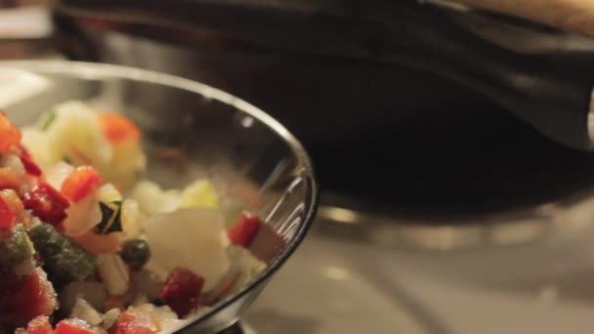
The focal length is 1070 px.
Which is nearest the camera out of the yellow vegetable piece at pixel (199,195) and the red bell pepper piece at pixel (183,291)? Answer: the red bell pepper piece
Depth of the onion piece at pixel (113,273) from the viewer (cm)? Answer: 27.1 cm
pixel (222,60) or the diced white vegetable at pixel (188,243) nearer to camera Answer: the diced white vegetable at pixel (188,243)
